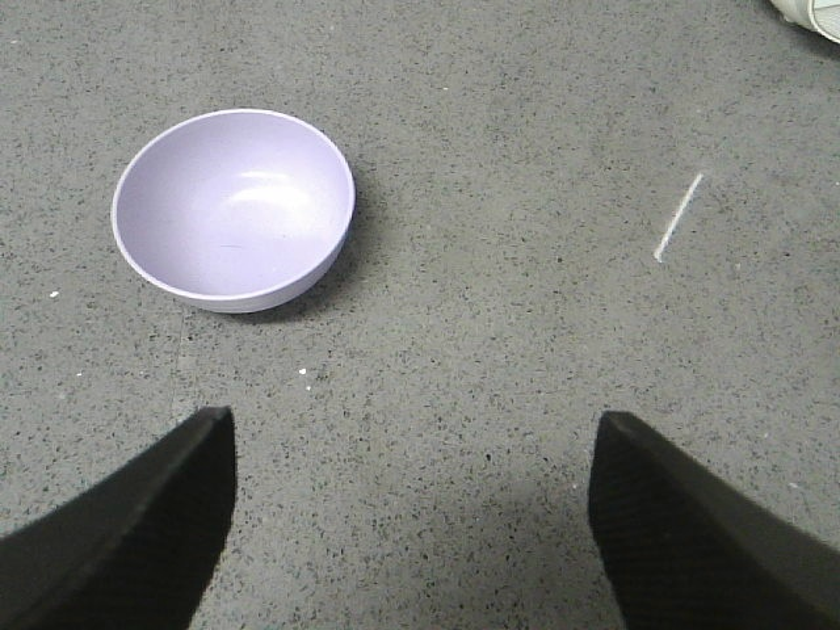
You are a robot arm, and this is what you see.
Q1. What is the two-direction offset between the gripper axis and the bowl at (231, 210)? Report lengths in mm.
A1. left 116; down 29

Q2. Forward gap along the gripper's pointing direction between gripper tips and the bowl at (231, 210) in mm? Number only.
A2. 308

